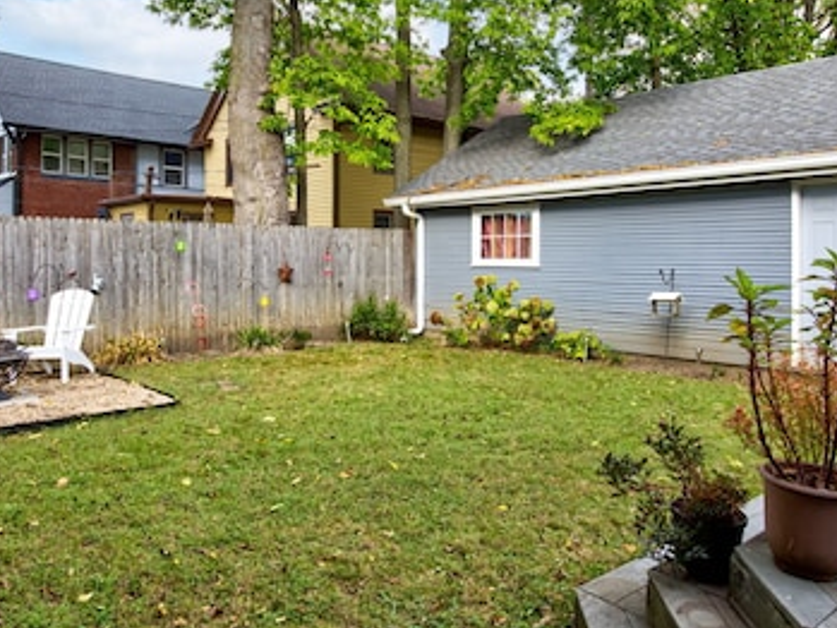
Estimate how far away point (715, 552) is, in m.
2.23
